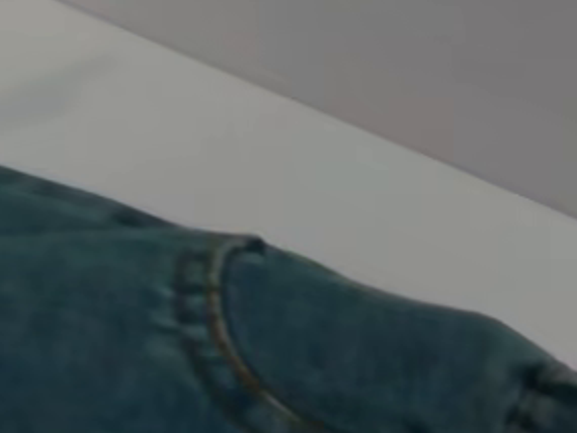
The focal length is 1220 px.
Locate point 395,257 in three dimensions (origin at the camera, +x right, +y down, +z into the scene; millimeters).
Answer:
(33, 13, 371)

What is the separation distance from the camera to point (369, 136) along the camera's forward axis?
0.42 metres

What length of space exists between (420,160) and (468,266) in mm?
54

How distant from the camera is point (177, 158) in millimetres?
407

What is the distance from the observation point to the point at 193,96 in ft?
1.43

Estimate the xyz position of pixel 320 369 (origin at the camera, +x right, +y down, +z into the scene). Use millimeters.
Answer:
(7, 34, 276)

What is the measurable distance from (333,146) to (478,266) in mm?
73

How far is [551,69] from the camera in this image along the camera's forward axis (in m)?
0.37

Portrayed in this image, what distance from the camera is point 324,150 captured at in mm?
413

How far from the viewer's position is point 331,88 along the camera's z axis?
0.42 metres

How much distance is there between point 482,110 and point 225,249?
13.1cm

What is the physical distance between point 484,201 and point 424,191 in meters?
0.02

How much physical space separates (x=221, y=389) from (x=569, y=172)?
0.526 feet

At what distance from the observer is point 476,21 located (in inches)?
14.71

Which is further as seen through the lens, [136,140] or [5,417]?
[136,140]

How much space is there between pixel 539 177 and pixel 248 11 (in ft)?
0.39

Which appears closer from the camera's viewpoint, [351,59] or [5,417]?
[5,417]

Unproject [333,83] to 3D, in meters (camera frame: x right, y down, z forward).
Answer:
(0.015, -0.046, 0.422)

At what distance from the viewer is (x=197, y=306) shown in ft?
0.93

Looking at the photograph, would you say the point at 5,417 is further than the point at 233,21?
No

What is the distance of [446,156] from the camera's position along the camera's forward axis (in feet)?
1.34
